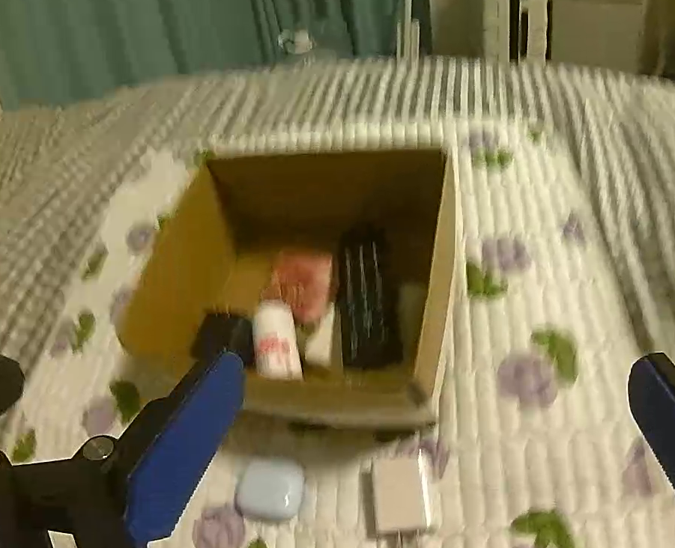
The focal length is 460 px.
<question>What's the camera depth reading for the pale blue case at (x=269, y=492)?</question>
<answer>0.306 meters</answer>
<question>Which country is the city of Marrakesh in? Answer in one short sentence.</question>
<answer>Marrakesh is in Morocco.</answer>
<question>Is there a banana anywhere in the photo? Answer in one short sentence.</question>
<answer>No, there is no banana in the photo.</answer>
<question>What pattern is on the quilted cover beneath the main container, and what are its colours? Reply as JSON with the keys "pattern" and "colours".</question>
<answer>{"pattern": "floral", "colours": ["purple", "green", "white"]}</answer>
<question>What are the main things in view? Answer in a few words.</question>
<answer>Open box with small items, pale blue case, white block, bedding, curtain</answer>
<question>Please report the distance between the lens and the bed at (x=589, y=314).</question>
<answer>0.317 meters</answer>
